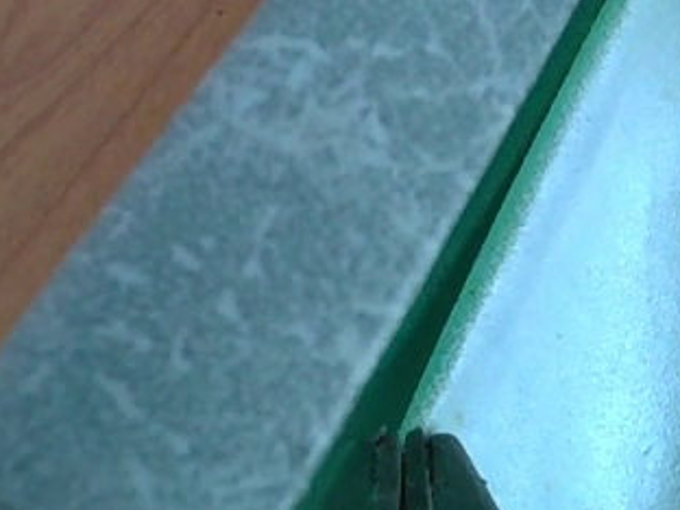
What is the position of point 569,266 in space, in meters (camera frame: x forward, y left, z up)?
(0.121, -0.033, -0.002)

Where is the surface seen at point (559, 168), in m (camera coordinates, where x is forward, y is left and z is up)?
(0.123, -0.032, 0.013)

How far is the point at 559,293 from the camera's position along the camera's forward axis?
0.120 m

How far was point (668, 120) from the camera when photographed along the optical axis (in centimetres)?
12.8

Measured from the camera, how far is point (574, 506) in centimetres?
11.3

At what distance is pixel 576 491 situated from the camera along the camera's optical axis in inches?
4.48

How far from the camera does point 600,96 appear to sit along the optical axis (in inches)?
4.97

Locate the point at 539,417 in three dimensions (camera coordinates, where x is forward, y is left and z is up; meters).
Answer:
(0.115, -0.027, -0.022)

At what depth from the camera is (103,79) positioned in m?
0.141

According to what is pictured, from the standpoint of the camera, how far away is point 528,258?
0.120m

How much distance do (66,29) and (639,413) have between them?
10.9 cm

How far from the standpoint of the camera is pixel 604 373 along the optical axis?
0.117m

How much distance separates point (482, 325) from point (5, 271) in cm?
7.0

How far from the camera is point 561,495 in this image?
114 mm
